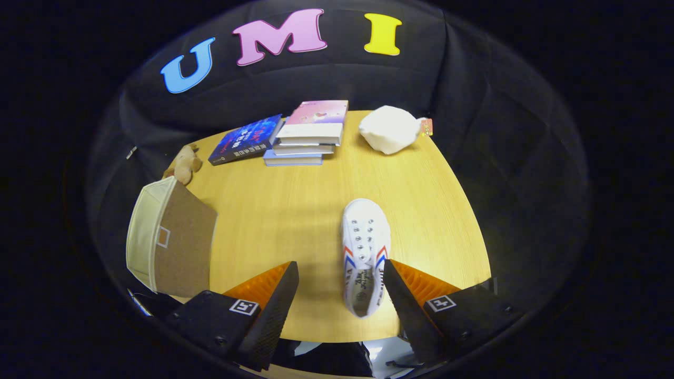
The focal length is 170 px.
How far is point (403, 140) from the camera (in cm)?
39.2
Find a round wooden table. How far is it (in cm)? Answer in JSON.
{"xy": [295, 210], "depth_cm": 36.7}
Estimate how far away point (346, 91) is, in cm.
62.8
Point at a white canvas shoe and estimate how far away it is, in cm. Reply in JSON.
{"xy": [364, 252], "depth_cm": 26.3}
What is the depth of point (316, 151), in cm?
42.3
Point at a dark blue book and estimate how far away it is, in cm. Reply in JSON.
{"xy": [245, 139], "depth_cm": 46.1}
